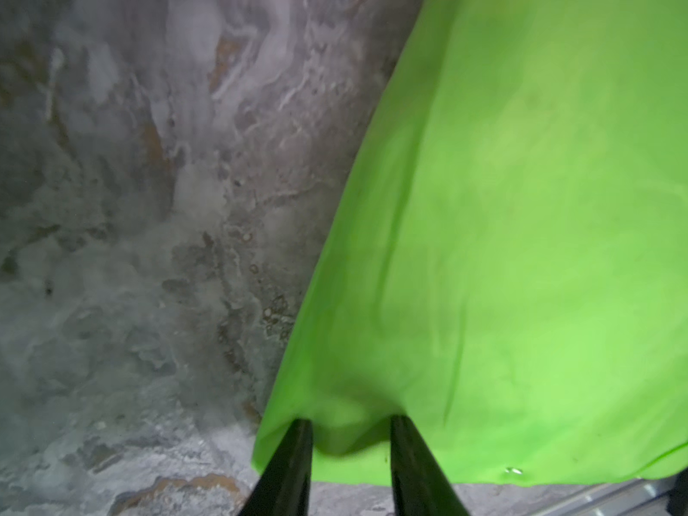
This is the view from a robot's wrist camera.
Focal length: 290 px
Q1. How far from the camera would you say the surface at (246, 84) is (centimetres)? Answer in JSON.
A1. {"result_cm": 7.6}

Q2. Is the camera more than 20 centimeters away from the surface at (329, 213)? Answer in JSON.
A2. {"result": false}

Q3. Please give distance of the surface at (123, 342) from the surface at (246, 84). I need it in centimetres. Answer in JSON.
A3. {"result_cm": 7.8}

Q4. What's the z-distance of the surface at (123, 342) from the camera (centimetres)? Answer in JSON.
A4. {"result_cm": 8.7}

